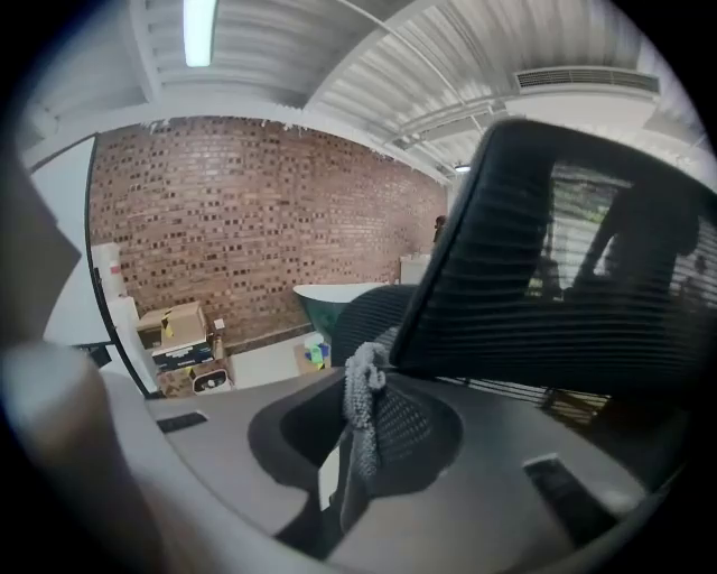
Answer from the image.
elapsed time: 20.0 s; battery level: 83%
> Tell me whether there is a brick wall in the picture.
Yes, there is a brick wall in the background.
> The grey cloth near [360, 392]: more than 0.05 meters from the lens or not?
yes
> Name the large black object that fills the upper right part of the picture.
A mesh office chair back
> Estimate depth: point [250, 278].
Roughly 1.34 meters.
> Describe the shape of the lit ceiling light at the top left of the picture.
It is a long, narrow rectangle.
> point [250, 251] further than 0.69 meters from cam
yes
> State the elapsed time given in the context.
The elapsed time is 20.0 s.
